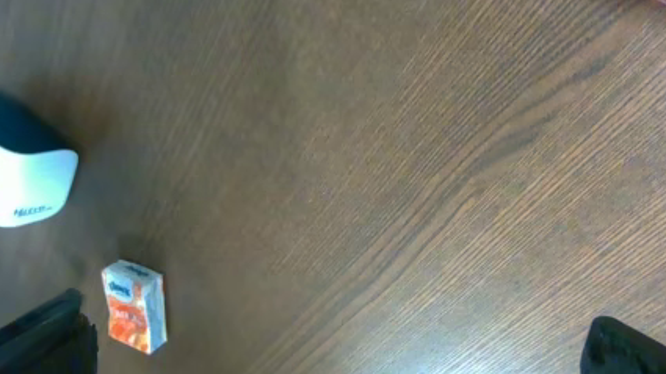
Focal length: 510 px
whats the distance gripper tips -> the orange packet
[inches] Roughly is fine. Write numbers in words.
Sixteen inches

